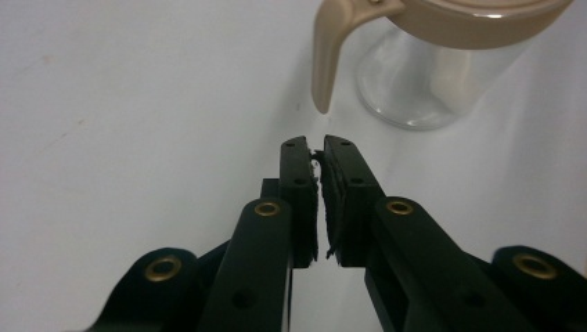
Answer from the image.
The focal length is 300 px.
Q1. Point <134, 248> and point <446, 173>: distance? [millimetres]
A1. 190 mm

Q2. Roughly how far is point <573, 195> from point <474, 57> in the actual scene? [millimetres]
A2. 100 mm

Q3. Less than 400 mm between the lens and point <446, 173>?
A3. yes

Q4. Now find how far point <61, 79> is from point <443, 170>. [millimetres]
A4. 276 mm

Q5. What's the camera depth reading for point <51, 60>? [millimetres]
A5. 231 mm

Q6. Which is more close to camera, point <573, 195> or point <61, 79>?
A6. point <573, 195>

